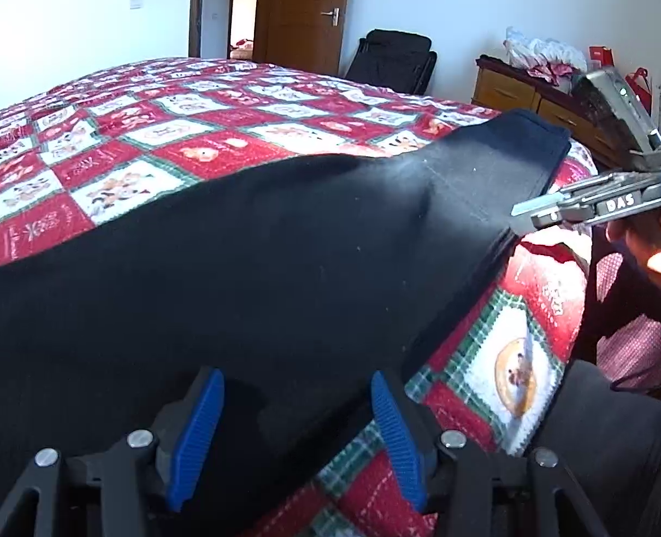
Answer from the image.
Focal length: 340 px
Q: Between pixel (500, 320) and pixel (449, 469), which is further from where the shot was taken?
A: pixel (500, 320)
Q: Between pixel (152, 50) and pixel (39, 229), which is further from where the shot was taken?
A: pixel (152, 50)
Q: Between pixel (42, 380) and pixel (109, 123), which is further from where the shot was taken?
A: pixel (109, 123)
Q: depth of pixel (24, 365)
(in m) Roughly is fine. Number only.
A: 0.08
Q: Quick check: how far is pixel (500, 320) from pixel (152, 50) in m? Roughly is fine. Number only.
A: 2.63
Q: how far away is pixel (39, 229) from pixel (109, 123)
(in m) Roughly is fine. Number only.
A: 0.28
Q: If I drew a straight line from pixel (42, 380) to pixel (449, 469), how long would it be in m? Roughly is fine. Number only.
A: 0.14
